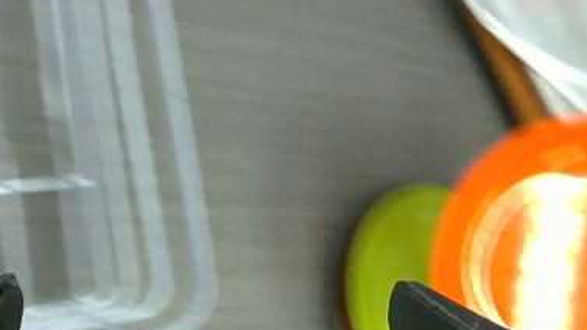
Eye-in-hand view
<question>How far past the fingertips, in the pointing direction, is the orange plate at pixel (583, 212)?</question>
<answer>11.6cm</answer>
<question>If the gripper were to line up with the orange plate at pixel (583, 212), would it shift left or right?</question>
<answer>right</answer>
